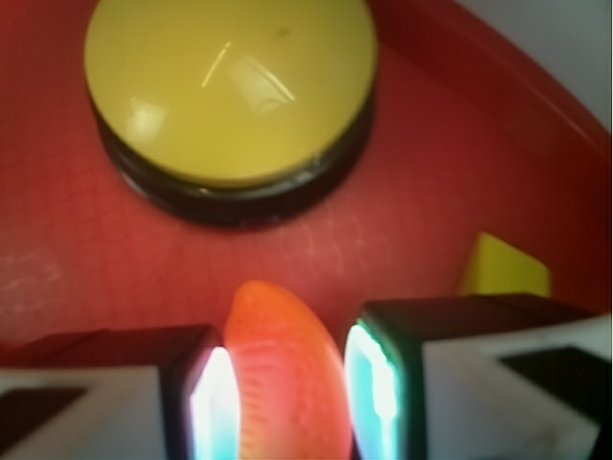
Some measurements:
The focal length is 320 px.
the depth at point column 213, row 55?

~70 mm

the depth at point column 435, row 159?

~111 mm

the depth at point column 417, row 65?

~112 mm

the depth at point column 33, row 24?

~98 mm

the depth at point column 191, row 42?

~70 mm

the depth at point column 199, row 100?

~70 mm

